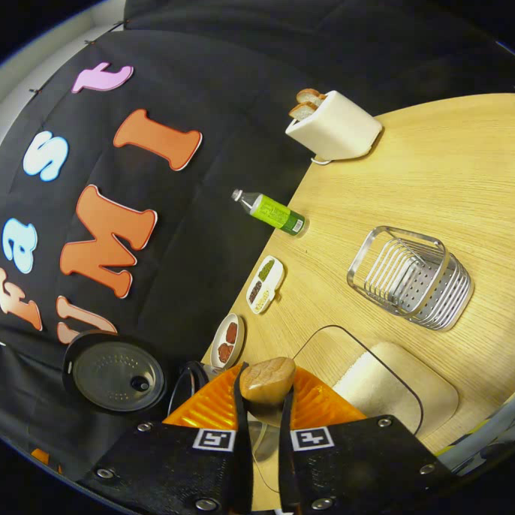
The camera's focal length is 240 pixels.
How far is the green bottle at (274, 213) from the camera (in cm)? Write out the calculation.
Physical span: about 19.1 cm
Edge pixels: (232, 192), (302, 227)
Apparent span = sqrt((302 - 232)^2 + (227 - 192)^2) = 78 px
Depth = focal length * physical span / apparent span = 240 * 19.1 / 78 = 58.8 cm
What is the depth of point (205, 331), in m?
0.904
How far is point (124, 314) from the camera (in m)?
0.797
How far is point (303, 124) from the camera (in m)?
0.417
